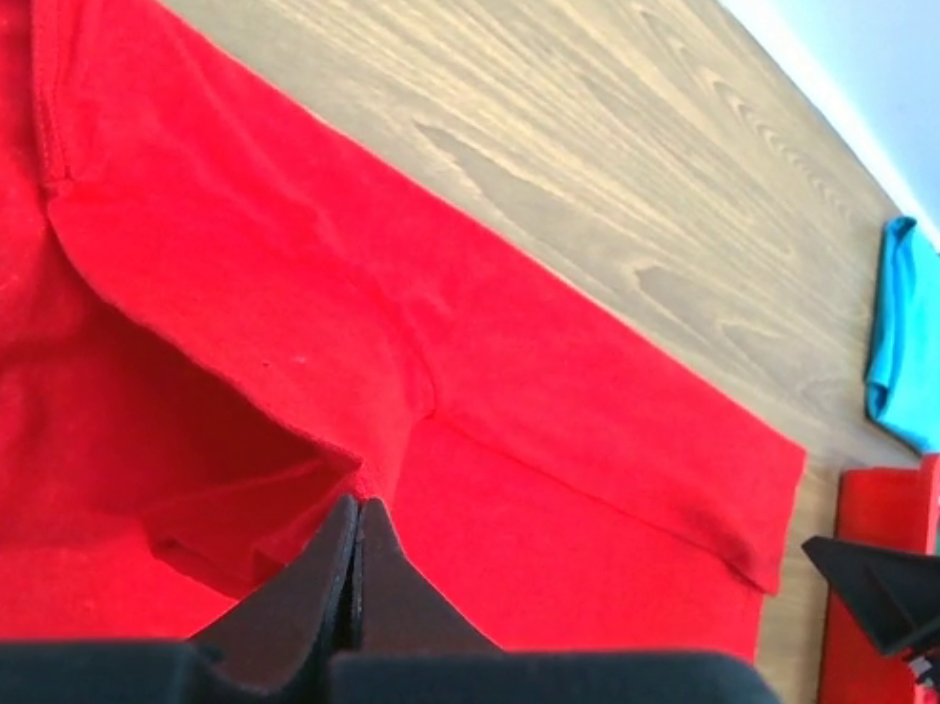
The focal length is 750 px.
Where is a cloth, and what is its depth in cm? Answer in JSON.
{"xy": [920, 312], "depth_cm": 71.5}
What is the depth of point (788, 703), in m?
0.601
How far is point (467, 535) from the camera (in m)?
0.387
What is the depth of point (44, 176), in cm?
26.1
